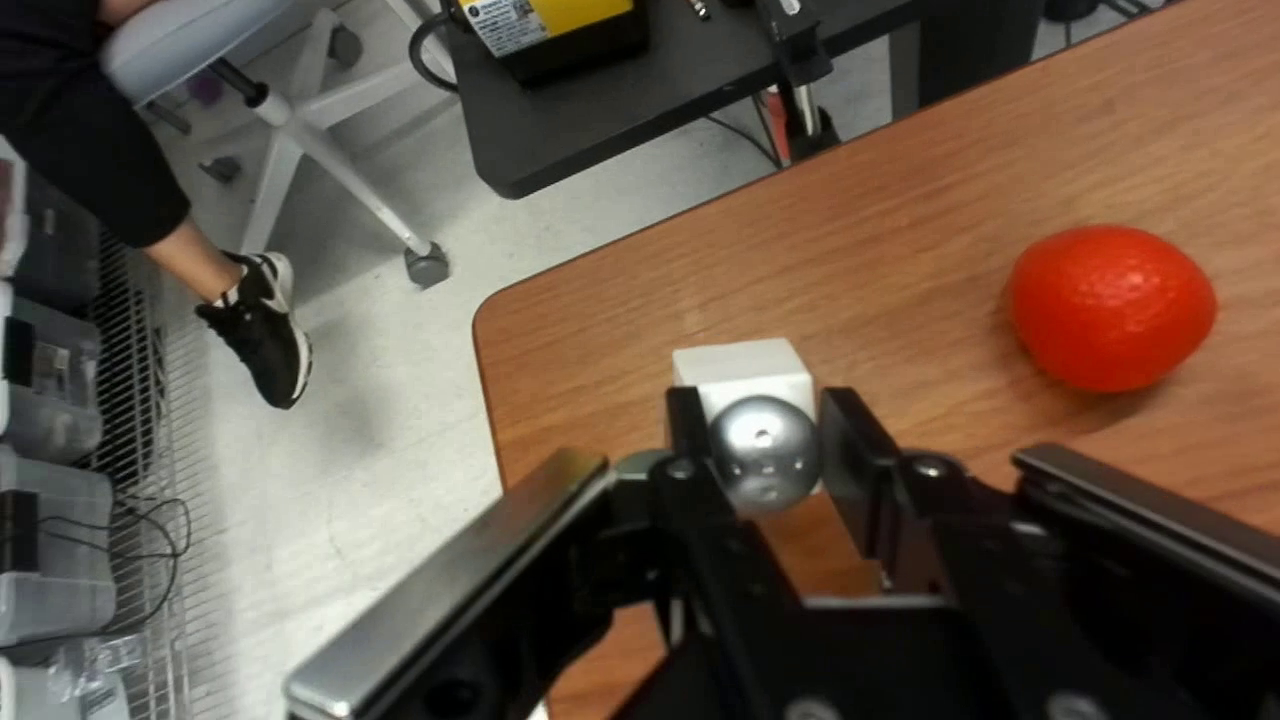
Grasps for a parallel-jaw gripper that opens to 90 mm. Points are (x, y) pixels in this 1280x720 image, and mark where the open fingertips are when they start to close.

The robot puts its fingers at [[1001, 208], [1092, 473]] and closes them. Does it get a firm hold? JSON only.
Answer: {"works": true}

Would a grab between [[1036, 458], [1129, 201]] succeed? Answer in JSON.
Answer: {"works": true}

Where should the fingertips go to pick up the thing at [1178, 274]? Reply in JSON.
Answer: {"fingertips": [[970, 265], [1217, 397]]}

